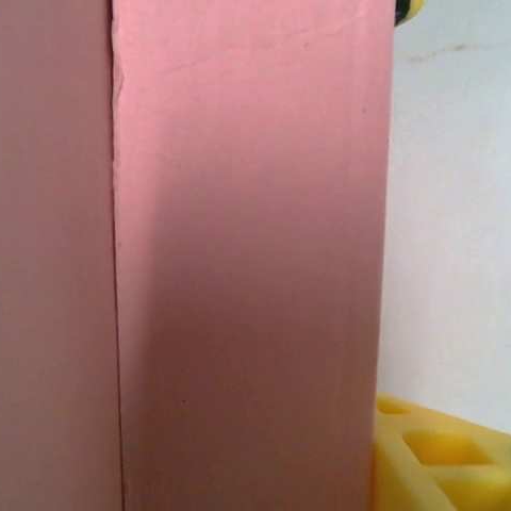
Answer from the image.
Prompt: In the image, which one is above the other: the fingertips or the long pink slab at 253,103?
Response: the long pink slab at 253,103

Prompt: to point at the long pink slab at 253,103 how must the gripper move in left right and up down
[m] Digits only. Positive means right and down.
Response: (0.000, -0.065)

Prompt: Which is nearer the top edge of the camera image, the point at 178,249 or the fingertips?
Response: the point at 178,249

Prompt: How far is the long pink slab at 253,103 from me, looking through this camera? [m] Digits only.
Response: 0.061

